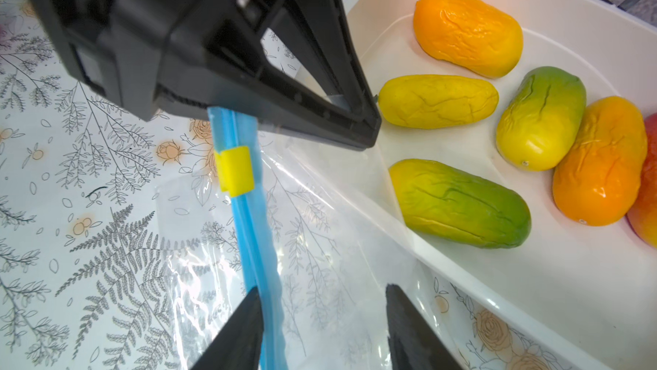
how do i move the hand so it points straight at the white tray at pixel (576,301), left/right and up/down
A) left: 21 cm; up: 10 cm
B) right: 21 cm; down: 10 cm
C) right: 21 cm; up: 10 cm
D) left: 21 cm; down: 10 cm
B)
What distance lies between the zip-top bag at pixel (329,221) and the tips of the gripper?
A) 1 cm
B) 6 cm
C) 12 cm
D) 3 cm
C)
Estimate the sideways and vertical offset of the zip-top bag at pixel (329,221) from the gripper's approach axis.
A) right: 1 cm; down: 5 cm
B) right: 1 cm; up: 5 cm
A)
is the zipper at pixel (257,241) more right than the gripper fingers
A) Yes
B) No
B)
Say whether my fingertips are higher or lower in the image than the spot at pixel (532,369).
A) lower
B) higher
B)
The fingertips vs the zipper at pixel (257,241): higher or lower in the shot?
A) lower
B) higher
A)
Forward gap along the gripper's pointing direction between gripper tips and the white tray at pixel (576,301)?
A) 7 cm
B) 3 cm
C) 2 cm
A)
